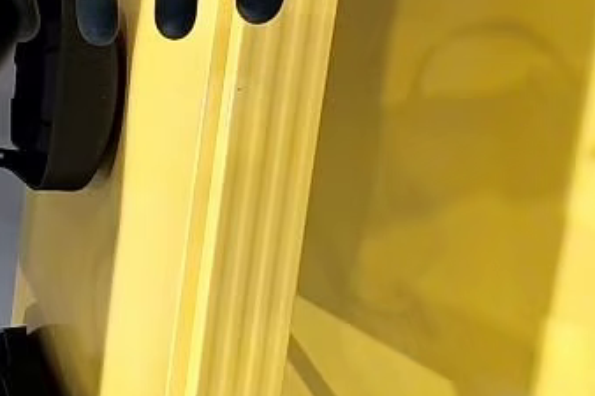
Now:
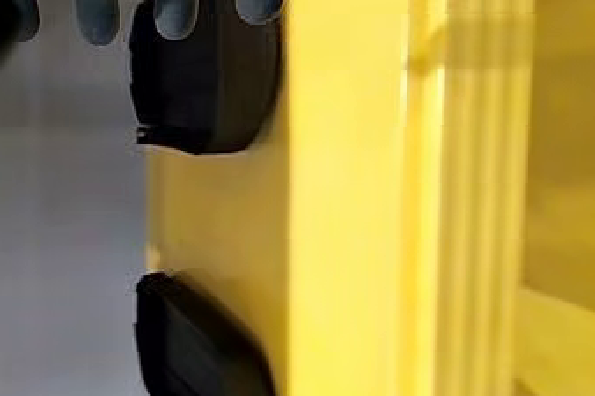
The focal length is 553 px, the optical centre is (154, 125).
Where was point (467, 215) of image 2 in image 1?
[216, 308]
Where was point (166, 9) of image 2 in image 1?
on the gripper
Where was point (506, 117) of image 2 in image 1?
[258, 213]
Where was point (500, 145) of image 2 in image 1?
[251, 240]
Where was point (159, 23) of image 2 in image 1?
on the gripper
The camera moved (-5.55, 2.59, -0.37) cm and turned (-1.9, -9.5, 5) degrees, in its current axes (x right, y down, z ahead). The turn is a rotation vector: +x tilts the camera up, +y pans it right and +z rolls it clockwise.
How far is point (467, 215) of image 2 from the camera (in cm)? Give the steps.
Match in image 1: (216, 308)
Lens distortion: small
With the camera's turn undone = (216, 308) rotated by (1.9, 9.5, -5) degrees = (326, 284)
Shift in x = 326 - 467 = -141 px
Pixels from centre = 326 - 154 = 172 px
Depth = (focal length × move right - pixels from centre × move ahead) / shift = (553 × (-5.55) - 172 × (-0.37)) / (-141) = (-3069.15 - (-63.64)) / (-141) = -3005.51 / (-141) = 21.3 cm
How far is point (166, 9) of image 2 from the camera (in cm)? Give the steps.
Match in image 1: it moves with the camera, so can't triangulate
Depth ≈ 18.0 cm
